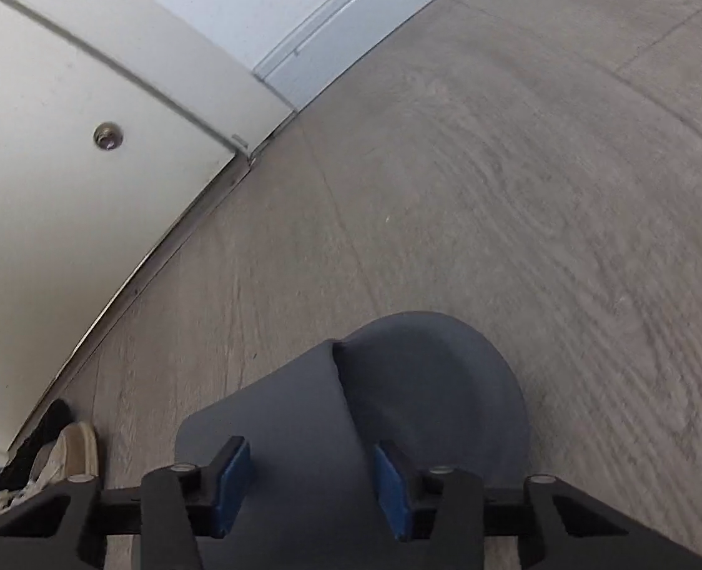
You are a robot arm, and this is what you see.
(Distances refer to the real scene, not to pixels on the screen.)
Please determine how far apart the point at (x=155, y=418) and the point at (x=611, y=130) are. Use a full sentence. The point at (x=155, y=418) and the point at (x=611, y=130) are 38.7 cm apart.
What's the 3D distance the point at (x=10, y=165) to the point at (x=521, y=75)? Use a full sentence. From the point at (x=10, y=165) to the point at (x=521, y=75) it is 47.4 cm.
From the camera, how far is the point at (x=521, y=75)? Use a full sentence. Seen from the camera, the point at (x=521, y=75) lies at a depth of 26.1 cm.
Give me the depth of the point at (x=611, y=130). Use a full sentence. The depth of the point at (x=611, y=130) is 20.0 cm.
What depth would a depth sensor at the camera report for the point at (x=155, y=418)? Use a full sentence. The depth at the point at (x=155, y=418) is 35.8 cm.
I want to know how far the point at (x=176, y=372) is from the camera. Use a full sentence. Relative to the camera, the point at (x=176, y=372) sits at a depth of 36.6 cm.
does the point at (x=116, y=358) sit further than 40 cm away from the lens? Yes.
